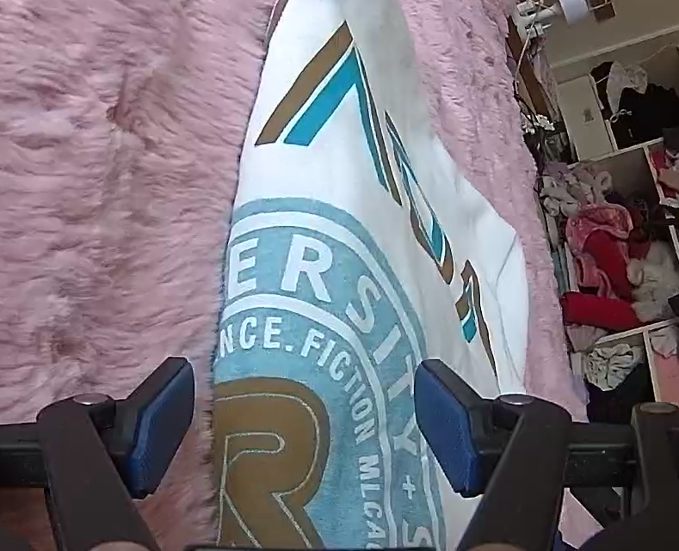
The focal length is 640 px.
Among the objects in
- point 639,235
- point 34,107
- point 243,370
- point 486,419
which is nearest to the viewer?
point 486,419

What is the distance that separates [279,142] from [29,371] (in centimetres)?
11.8

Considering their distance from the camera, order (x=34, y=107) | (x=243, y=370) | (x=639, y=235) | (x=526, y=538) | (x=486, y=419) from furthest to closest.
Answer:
(x=639, y=235)
(x=243, y=370)
(x=34, y=107)
(x=486, y=419)
(x=526, y=538)

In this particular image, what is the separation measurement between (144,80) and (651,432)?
0.15m

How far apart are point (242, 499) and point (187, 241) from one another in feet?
0.23

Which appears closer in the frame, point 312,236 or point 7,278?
point 7,278

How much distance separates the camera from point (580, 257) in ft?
7.64

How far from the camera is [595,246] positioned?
2324 millimetres

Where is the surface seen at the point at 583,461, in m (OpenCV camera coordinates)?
(0.037, 0.028, 0.090)

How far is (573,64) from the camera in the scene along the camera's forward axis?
275.0 cm

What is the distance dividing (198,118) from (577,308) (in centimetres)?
215.6

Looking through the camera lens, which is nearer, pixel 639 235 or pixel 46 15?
pixel 46 15

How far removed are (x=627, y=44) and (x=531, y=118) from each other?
5.164 ft

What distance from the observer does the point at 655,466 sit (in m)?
0.08

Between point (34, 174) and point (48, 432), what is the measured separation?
60 millimetres

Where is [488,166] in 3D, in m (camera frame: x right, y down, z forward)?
(0.163, -0.117, 0.685)

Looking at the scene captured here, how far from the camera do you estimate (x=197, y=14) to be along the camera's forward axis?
0.20 metres

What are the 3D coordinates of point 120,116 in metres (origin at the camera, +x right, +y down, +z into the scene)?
(-0.056, -0.040, 0.155)

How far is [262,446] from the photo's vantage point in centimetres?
15.9

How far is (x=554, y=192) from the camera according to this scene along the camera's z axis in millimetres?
2481

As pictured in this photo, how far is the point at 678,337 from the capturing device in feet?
6.61

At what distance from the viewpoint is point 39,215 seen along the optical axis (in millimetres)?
121

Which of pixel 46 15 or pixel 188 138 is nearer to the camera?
pixel 46 15
